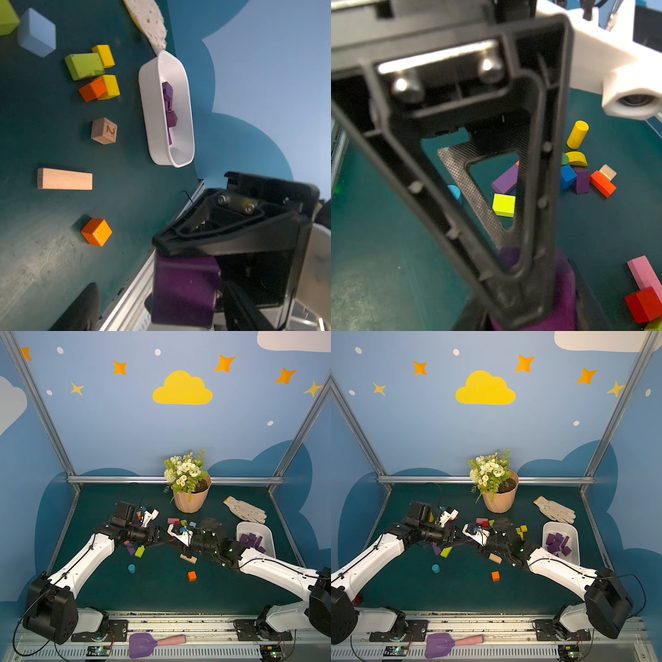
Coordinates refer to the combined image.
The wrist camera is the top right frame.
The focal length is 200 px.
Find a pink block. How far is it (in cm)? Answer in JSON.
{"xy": [646, 277], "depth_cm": 30.7}
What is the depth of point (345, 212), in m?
0.29
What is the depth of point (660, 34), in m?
0.10
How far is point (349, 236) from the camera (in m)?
0.28
